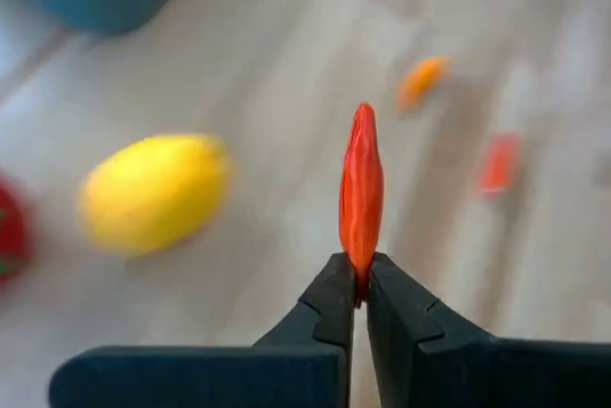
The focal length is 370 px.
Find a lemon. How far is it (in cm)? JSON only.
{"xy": [154, 190], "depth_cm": 15.8}
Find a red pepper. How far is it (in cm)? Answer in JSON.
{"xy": [362, 176], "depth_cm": 10.5}
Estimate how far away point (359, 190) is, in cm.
10.3
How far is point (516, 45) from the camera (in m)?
0.319
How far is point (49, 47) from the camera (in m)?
0.207
